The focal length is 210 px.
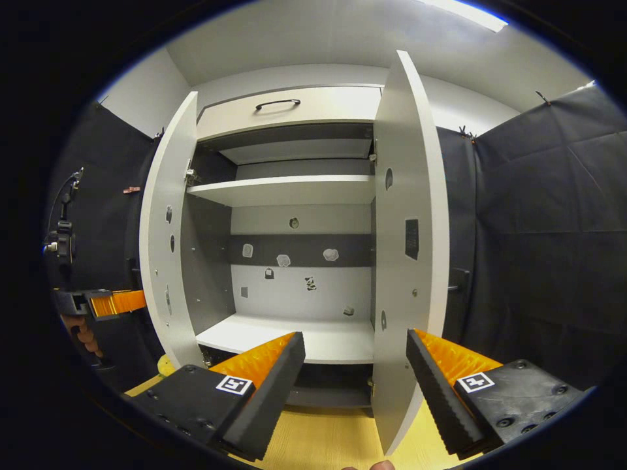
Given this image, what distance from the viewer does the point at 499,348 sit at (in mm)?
286

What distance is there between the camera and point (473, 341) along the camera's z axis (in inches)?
15.28

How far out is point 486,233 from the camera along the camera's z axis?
419mm

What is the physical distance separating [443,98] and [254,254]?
0.91 meters

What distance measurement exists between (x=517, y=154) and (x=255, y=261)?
0.62 metres

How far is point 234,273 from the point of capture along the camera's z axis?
332 millimetres

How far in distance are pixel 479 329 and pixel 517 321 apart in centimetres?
14.5

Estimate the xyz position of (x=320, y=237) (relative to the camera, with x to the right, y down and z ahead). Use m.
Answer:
(0.010, 0.004, 0.314)

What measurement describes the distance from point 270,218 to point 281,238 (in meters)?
0.04

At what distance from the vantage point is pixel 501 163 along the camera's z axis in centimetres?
34.8

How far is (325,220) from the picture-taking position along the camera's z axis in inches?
12.36

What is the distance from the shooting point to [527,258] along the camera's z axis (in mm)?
266

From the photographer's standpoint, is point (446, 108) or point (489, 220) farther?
point (446, 108)

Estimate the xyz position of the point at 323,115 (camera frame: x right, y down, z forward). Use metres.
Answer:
(0.004, -0.147, 0.193)

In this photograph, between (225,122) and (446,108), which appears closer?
(225,122)

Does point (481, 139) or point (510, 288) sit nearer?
point (510, 288)

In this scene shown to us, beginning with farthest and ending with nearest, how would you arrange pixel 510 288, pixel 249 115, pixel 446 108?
pixel 446 108
pixel 510 288
pixel 249 115

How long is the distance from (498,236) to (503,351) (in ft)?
1.13

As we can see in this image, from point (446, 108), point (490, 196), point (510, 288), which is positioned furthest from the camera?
point (446, 108)

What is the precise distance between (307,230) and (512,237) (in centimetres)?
46.0

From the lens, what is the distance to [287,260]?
1.046ft

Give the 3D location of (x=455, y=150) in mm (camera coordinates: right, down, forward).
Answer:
(421, -307, 488)

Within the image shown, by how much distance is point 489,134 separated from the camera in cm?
37.9
